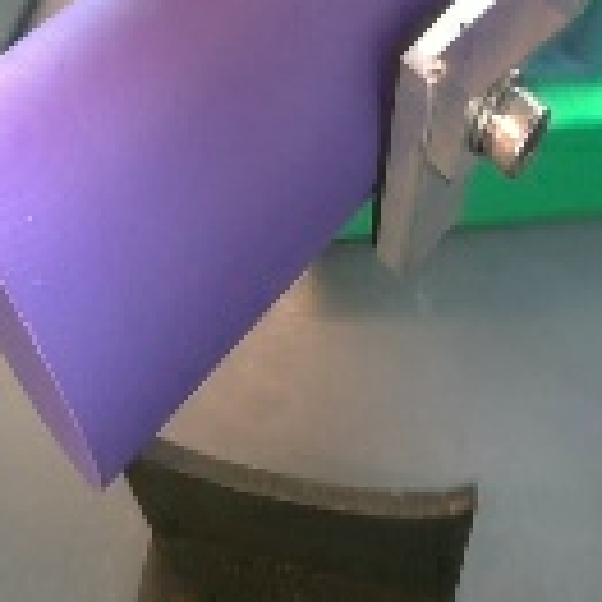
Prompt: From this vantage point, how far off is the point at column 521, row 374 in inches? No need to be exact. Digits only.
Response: 12

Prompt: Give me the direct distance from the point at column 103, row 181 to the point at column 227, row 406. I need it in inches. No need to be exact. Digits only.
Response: 9

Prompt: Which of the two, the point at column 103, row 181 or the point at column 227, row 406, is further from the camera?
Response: point at column 227, row 406

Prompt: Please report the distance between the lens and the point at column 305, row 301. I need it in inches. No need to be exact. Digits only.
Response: 13

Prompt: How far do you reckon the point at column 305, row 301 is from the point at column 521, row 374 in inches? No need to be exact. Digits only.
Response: 4

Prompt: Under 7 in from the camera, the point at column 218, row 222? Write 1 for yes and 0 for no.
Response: 1

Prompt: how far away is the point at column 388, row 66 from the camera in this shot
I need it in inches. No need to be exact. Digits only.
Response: 5

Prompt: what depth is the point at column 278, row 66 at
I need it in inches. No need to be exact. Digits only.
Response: 4

